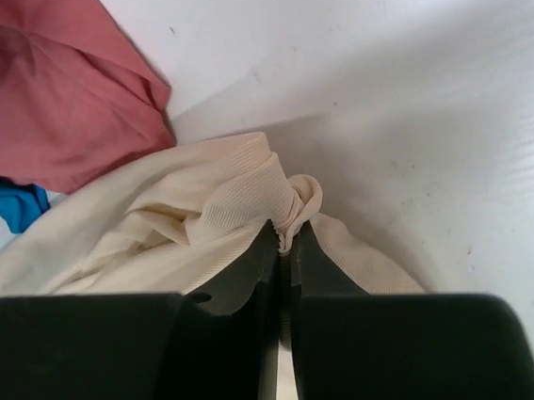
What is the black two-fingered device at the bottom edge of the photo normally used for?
Gripping and holding objects
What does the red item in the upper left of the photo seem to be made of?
It seems to be made of fabric.
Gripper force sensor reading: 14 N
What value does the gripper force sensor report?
14 N
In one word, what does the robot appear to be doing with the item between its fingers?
Grasping
